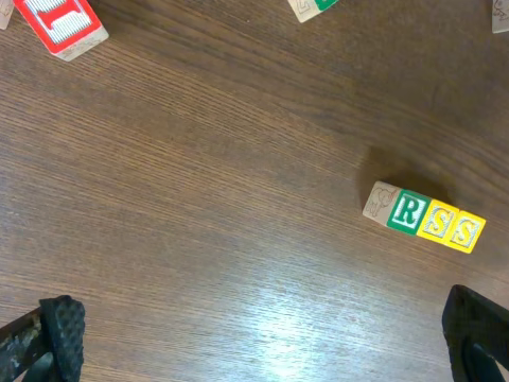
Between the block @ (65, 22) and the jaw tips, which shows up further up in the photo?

the block @ (65, 22)

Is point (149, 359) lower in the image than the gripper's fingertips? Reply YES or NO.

YES

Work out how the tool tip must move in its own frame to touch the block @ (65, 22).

left 9.3 centimeters, up 7.3 centimeters, forward 12.0 centimeters

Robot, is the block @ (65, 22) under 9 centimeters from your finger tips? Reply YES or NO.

NO

